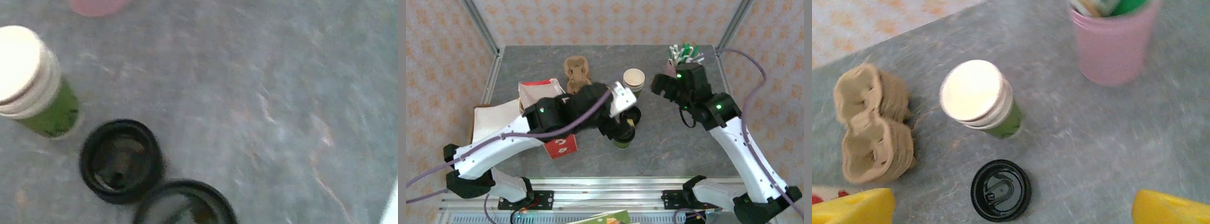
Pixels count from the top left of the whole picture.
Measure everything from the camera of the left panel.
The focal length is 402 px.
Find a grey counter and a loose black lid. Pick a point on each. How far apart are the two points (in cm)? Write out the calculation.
Grey counter: pixel (311, 60), depth ≈ 47.5 cm
Loose black lid: pixel (120, 160), depth ≈ 44.5 cm
Offset across the image ≈ 25.2 cm
Depth offset = 47.5 − 44.5 = 3.0 cm
Straight-line distance = √(offset across the image² + depth offset²) = √(25.2² + 3.0²) = 25.4 cm
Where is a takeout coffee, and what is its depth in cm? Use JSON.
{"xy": [52, 103], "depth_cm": 43.1}
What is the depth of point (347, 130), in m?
0.43
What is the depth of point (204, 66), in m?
0.51
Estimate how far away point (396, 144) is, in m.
0.41
